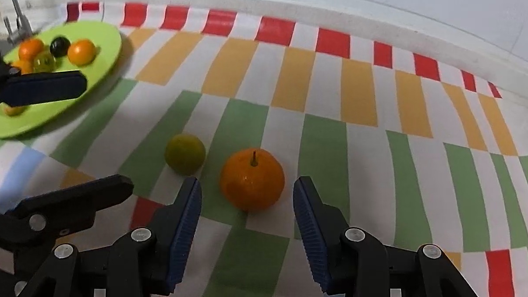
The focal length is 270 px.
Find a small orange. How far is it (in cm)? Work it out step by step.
Pixel: (251, 180)
Edge pixels: (229, 157), (275, 202)
Size in pixels = sqrt((275 - 229)**2 + (202 - 157)**2) = 64 px
True size ~ 4.0 cm
Distance from the camera = focal length * true size / size in pixels = 270 * 4.0 / 64 = 16.9 cm
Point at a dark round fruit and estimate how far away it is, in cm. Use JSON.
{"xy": [59, 46], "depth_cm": 27.9}
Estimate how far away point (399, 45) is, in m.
0.314
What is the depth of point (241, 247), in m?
0.153
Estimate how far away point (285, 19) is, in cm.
33.5
